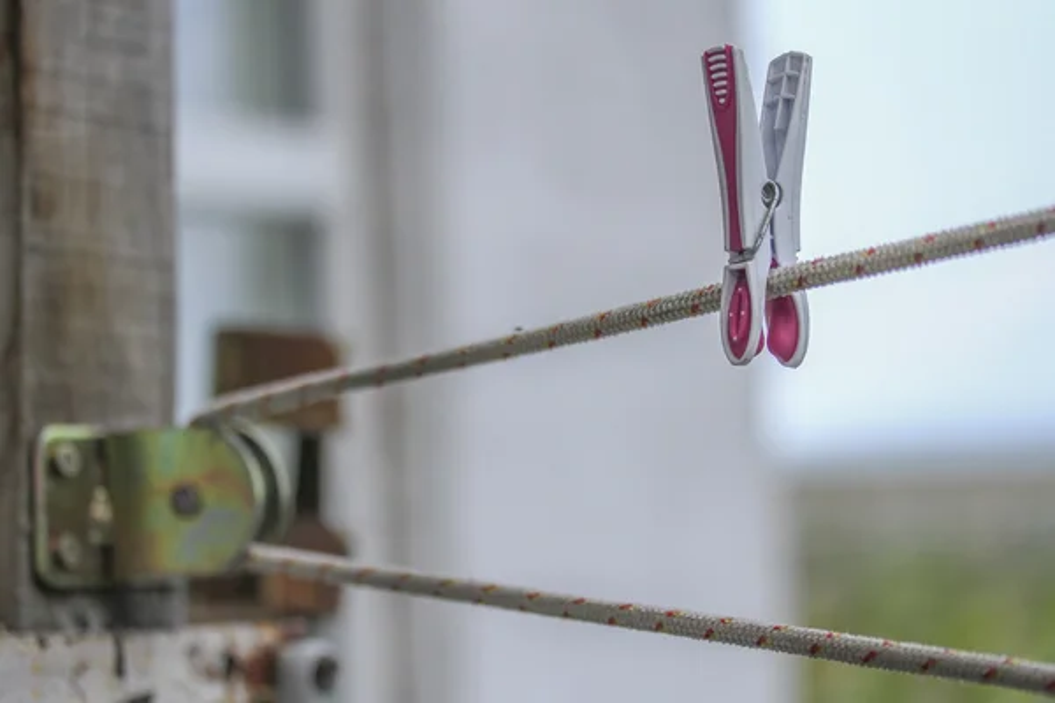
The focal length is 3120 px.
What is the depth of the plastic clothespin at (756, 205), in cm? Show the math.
Edges: (740, 49), (740, 364)
Real size: about 8.0 cm
Size in the image = 364 - 49 = 315 px
Depth = focal length * real size / size in the image = 3120 * 8.0 / 315 = 79.2 cm
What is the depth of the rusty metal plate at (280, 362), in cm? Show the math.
Edges: (214, 360), (340, 360)
Real size: about 4.7 cm
Size in the image = 340 - 214 = 126 px
Depth = focal length * real size / size in the image = 3120 * 4.7 / 126 = 116.4 cm
